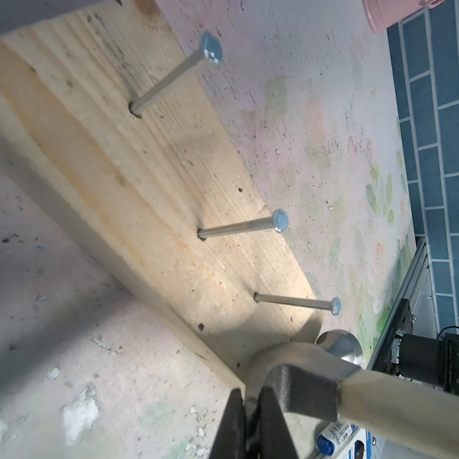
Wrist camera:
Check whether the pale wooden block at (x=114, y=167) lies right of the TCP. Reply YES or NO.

NO.

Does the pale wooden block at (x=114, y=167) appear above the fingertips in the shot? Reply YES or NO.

YES.

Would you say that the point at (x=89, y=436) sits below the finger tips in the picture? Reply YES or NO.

YES.

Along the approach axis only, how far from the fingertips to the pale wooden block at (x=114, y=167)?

Approx. 3.3 centimeters.

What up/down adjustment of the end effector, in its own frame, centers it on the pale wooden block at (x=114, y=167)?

7.0 centimeters up.

